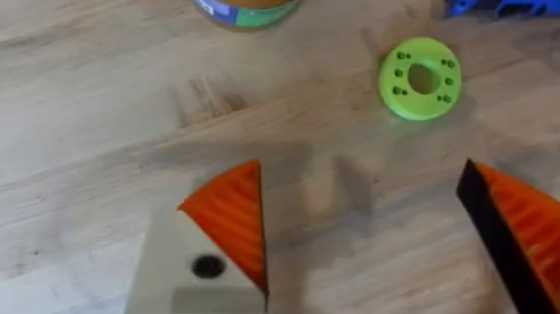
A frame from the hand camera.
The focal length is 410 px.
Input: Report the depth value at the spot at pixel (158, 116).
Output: 40.3 centimetres
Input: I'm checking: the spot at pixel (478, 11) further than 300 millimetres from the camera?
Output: Yes
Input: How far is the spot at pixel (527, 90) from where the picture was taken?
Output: 48.1 centimetres
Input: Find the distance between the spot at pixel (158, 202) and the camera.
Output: 39.7 centimetres
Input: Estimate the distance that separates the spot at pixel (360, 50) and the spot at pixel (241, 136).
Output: 15.7 centimetres
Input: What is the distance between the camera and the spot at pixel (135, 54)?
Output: 40.5 centimetres
